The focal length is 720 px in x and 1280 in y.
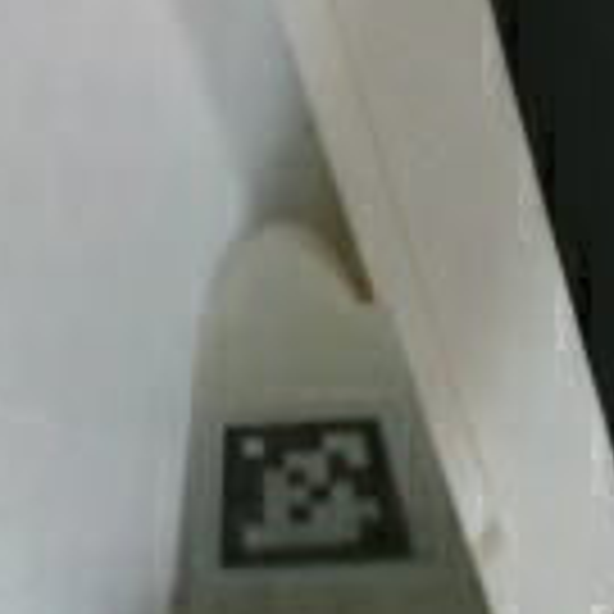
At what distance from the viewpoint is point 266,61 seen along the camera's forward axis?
0.133 m

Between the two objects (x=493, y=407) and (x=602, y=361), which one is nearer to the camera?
(x=493, y=407)

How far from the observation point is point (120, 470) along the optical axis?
0.142m

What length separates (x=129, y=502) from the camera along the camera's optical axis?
0.144m

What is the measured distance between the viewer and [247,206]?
137mm

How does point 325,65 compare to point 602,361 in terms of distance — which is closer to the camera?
point 325,65

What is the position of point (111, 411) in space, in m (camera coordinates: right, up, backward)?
(-0.039, -0.012, -0.140)

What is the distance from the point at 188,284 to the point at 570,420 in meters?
0.070

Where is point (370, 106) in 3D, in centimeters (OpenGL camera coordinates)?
(1.0, 1.7, -11.1)

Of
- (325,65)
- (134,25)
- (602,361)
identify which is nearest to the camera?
(325,65)

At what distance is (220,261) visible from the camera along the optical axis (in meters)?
0.138

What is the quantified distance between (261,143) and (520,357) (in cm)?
5.1

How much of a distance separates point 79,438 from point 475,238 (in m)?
0.079

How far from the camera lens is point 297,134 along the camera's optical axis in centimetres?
13.6

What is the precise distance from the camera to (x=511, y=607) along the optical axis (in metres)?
0.128

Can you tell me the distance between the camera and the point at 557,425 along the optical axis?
12.4cm

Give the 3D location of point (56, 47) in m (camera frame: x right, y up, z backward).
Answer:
(-0.045, 0.026, -0.129)

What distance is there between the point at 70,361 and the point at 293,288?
0.046m

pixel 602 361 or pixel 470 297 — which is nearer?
pixel 470 297

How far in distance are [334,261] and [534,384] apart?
0.037 m

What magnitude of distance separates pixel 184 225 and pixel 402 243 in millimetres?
44

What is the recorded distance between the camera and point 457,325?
11.9 centimetres

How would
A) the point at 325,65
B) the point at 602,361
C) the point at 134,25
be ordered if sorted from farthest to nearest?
the point at 602,361, the point at 134,25, the point at 325,65
